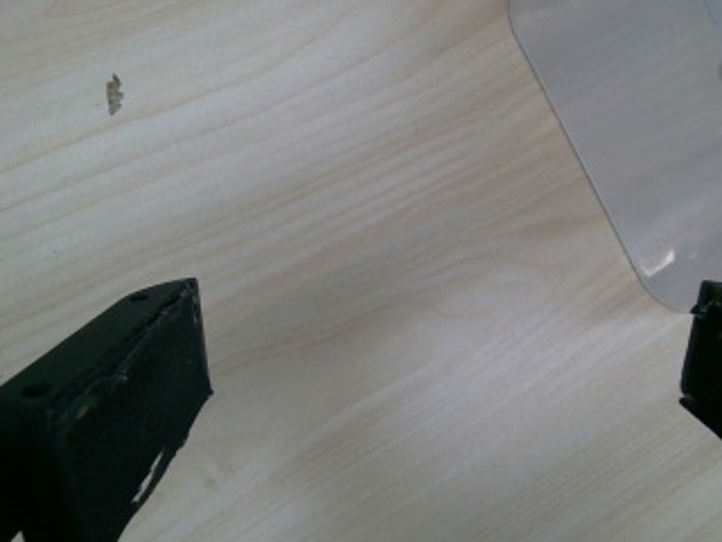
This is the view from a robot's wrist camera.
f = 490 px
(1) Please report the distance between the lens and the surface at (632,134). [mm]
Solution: 214
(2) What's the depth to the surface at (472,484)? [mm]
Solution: 197
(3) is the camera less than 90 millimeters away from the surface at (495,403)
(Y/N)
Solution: N
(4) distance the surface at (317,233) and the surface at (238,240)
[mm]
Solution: 31
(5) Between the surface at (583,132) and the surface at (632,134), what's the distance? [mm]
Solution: 25
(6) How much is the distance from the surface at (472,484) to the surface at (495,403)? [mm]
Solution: 34
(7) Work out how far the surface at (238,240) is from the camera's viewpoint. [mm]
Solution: 196
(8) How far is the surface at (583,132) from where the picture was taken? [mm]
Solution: 212
